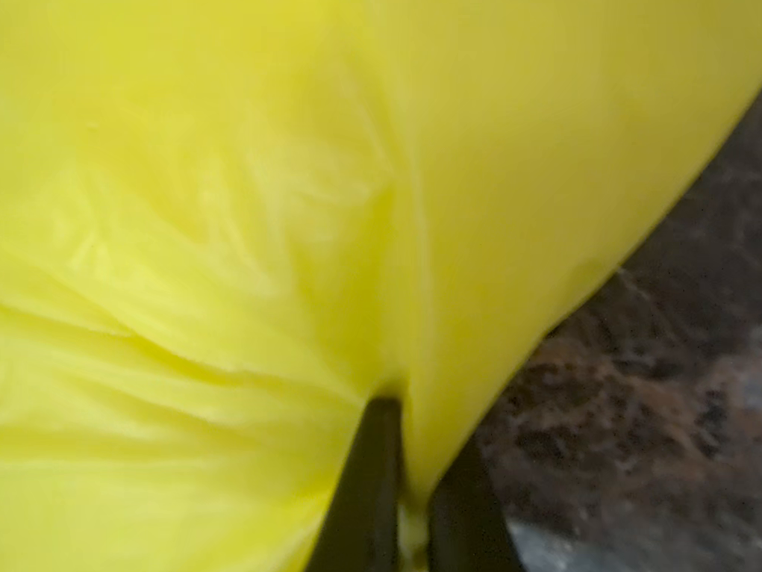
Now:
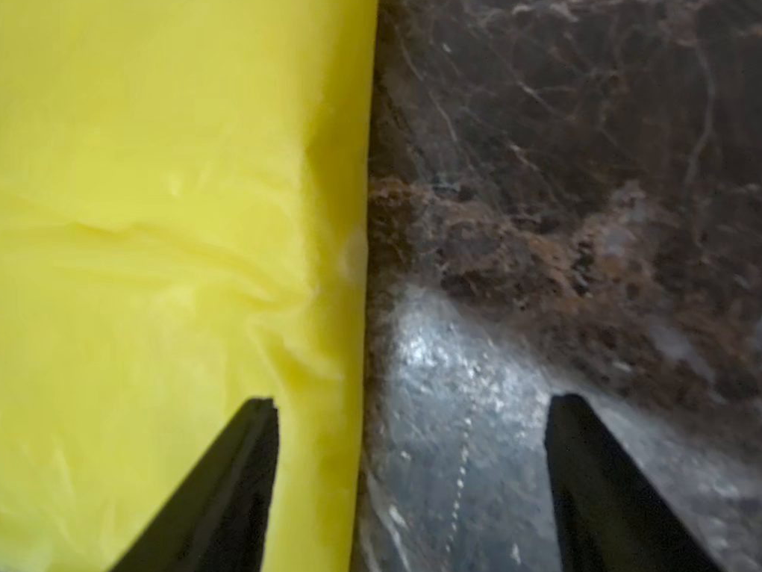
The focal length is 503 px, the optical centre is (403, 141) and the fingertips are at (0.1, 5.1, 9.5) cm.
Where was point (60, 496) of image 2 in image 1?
out of view
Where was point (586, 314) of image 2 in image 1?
[716, 480]
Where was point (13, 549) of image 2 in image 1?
out of view
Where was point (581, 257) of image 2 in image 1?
[709, 411]
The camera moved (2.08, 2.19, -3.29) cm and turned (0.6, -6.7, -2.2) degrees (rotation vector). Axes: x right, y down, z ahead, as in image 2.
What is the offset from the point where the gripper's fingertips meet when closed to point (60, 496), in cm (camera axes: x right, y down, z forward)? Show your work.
Match in image 1: out of view, so can't triangulate
Depth ≈ 16.1 cm
Right of the camera ≈ -11.0 cm
Down from the camera ≈ 10.6 cm
From the fingertips = (right, down, depth) - fingertips = (-11.0, 10.6, 16.1) - (0.1, 5.1, 9.5) = (-11.1, 5.5, 6.6) cm
Between the fingers? no
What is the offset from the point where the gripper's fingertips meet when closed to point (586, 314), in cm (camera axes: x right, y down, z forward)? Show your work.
Match in image 1: (716, 480)
Lens distortion: small
With the camera's turn undone = (716, 480) rotated by (-0.6, 6.7, 2.2) degrees = (792, 531)
Disparity in y = 531 - 314 = 217 px
Pixels from centre = 531 - 141 = 390 px
Depth = (focal length · move down - pixels from centre · move ahead) / disparity = (503 · 2.19 - 390 · (-3.29)) / 217 = (1101.57 - (-1283.1)) / 217 = 2384.67 / 217 = 11.0 cm
Right of the camera ≈ 4.0 cm
Down from the camera ≈ 3.5 cm
From the fingertips = (right, down, depth) - fingertips = (4.0, 3.5, 11.0) - (0.1, 5.1, 9.5) = (3.9, -1.6, 1.5) cm
Between the fingers? no
